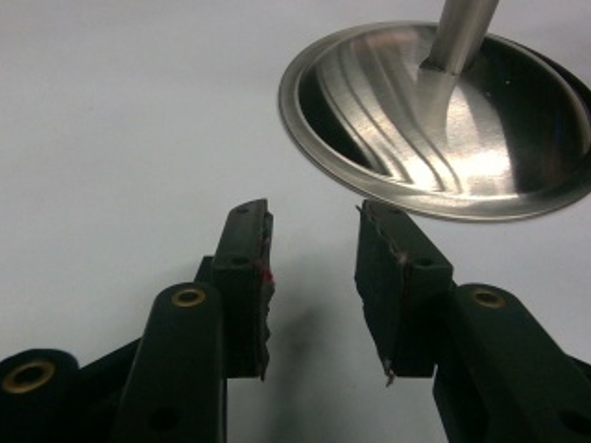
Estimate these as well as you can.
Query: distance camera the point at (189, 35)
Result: Looks like 22.8cm.
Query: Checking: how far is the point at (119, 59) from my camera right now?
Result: The point at (119, 59) sits about 21.1cm away.
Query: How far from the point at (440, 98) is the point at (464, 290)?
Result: 12.9cm or so.
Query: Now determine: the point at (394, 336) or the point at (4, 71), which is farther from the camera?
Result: The point at (4, 71) is more distant.
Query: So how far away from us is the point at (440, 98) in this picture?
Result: Somewhere near 17.8cm.
